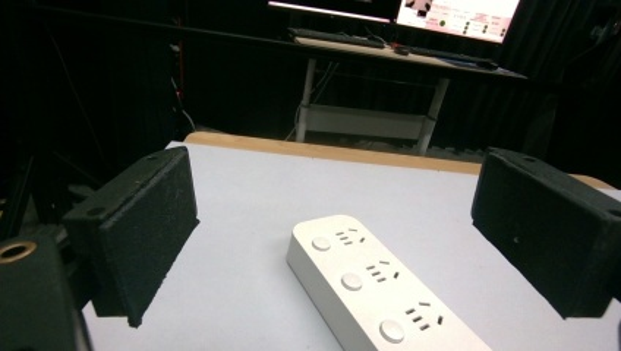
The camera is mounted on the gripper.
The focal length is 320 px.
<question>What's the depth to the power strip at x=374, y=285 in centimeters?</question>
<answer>22.5 centimeters</answer>
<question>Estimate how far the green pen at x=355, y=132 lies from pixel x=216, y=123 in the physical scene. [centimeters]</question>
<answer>I can't tell, because I don't see any green pen.</answer>
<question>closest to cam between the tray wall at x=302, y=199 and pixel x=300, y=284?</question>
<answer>No tray wall in view, so I can't say.</answer>
